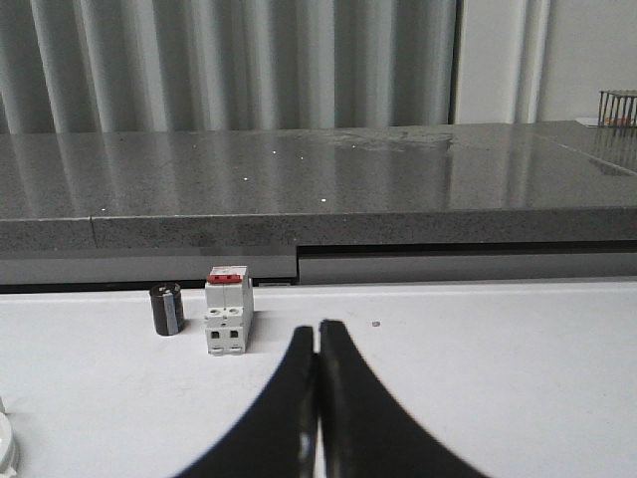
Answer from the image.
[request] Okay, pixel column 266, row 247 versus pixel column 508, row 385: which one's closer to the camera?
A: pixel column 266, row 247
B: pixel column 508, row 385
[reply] B
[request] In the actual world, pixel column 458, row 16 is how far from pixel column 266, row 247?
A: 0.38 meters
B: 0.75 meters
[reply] B
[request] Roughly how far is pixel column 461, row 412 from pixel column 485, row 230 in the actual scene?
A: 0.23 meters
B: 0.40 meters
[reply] A
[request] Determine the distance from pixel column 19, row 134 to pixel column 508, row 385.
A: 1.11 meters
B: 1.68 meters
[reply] A
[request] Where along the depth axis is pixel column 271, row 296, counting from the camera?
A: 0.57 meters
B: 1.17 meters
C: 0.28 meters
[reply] A
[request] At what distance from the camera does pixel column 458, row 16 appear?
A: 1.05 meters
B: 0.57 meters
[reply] A
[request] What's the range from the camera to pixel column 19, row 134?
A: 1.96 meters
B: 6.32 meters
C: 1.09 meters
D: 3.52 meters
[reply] C
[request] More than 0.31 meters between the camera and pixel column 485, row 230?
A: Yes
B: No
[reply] A
